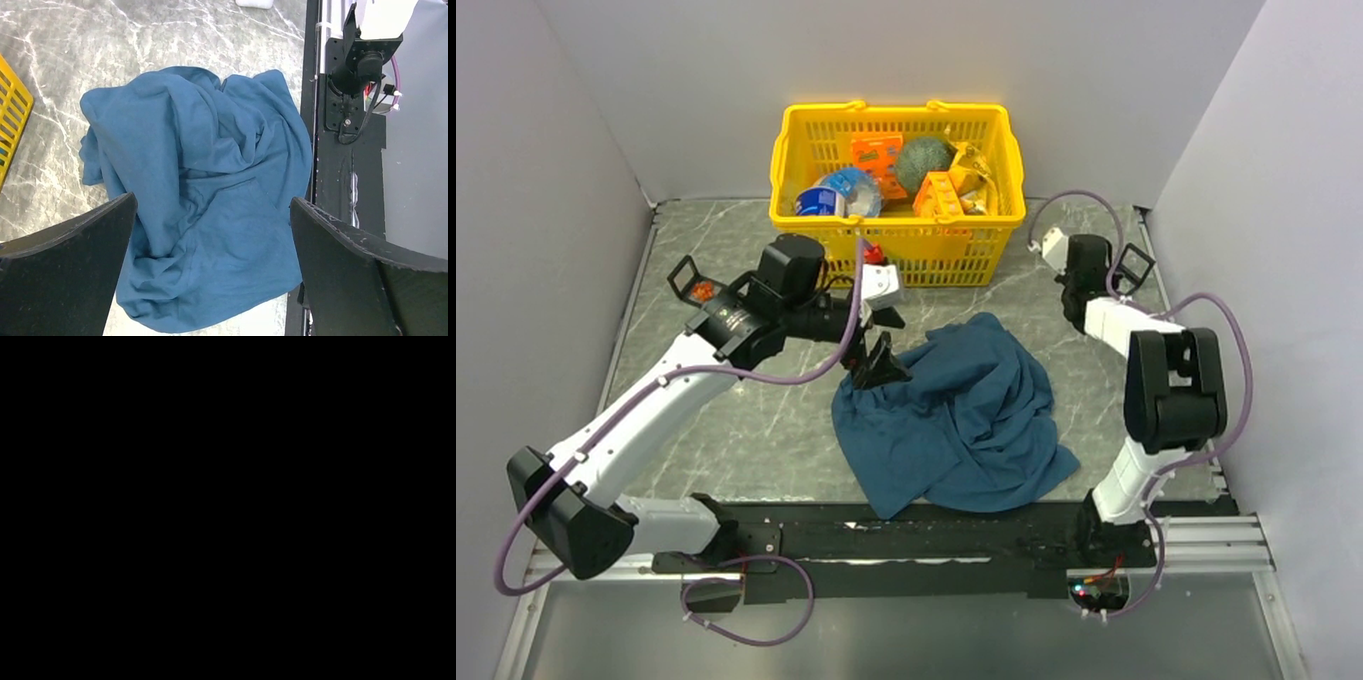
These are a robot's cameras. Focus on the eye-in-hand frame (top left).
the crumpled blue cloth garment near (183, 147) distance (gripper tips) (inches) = 9.9
